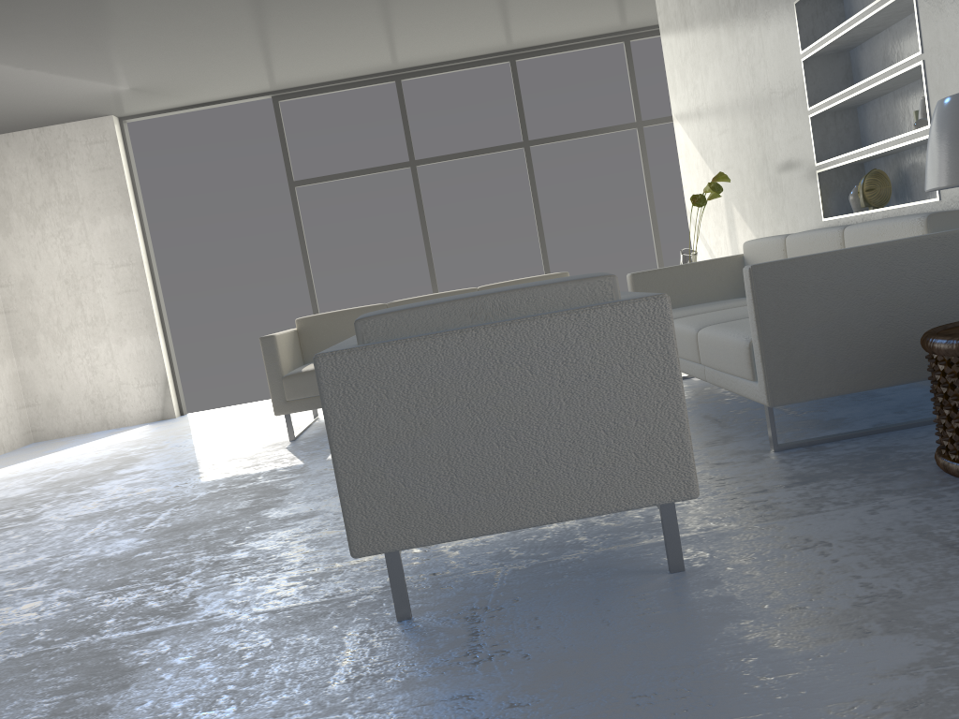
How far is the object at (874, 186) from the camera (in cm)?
353.6
